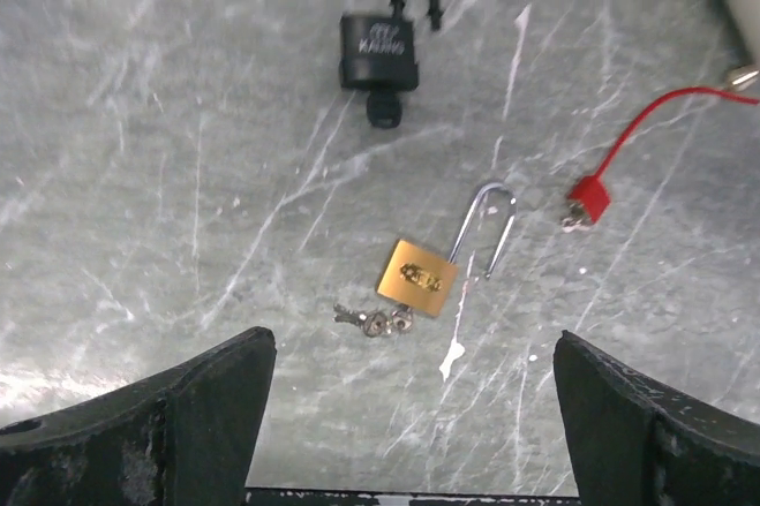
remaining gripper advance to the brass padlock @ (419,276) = 17cm
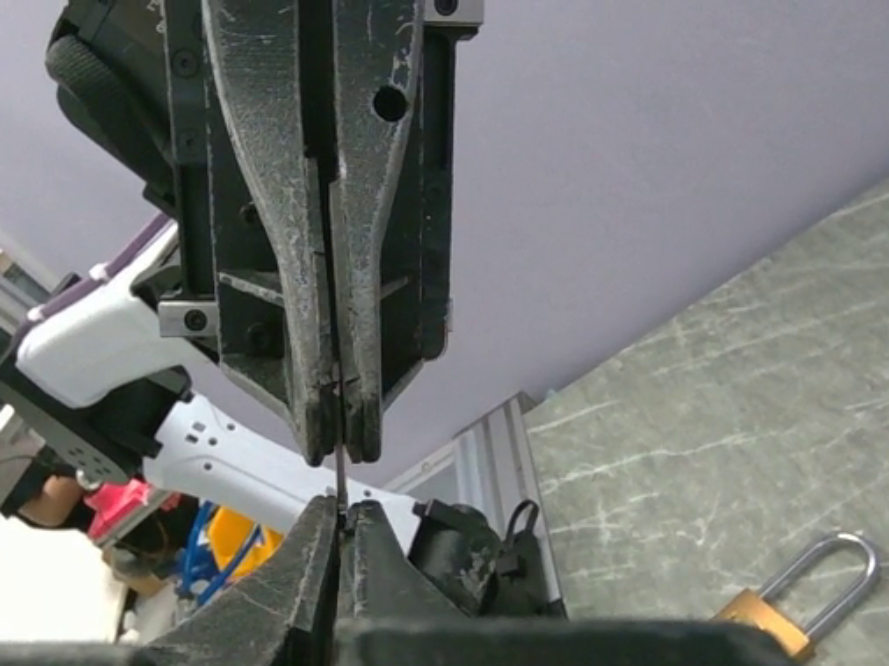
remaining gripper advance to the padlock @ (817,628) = 12cm
